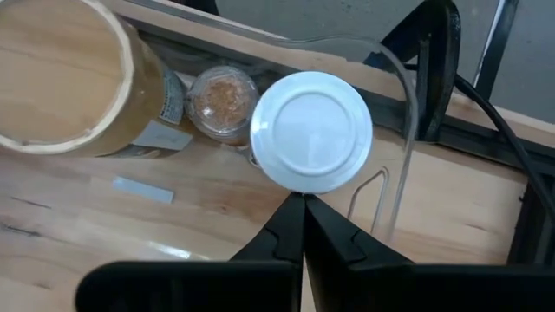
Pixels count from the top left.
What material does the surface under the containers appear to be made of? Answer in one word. Wood
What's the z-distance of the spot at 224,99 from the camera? 15.3 cm
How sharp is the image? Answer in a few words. Slightly soft and blurry
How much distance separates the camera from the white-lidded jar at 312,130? 9.8 cm
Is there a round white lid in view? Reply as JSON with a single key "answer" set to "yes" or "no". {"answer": "yes"}
